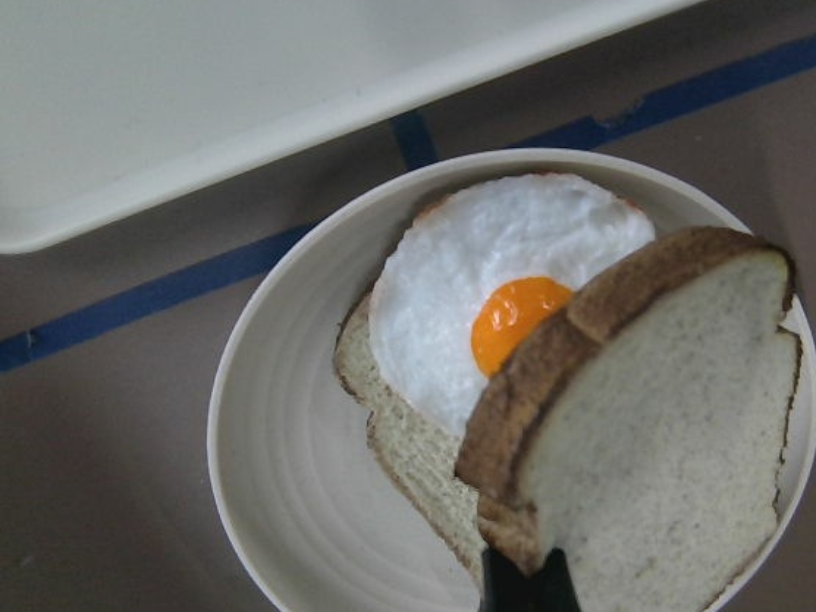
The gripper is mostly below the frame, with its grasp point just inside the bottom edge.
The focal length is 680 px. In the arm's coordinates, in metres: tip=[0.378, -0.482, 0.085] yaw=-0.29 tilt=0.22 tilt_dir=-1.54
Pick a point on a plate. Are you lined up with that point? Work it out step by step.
Plate: at (325, 534)
Where the gripper would land: (487, 425)
Offset right in the picture ~ -0.060 m
Offset up in the picture ~ -0.036 m
Picture right, in the arm's axes = (cos(yaw), sin(yaw)) = (cos(-0.29), sin(-0.29)) = (0.958, -0.286)
Picture up, in the arm's axes = (-sin(yaw), cos(yaw)) = (0.286, 0.958)
Move = offset right * picture right + offset up * picture up = -0.060 * (0.958, -0.286) + (-0.036) * (0.286, 0.958) = (-0.068, -0.017) m
Target = tip + move = (0.378, -0.482) + (-0.068, -0.017) = (0.310, -0.499) m
Length of the move = sqrt((-0.068)**2 + (-0.017)**2) = 0.070 m
Lined up (within 0.02 m)? 0.070 >= 0.02, so no
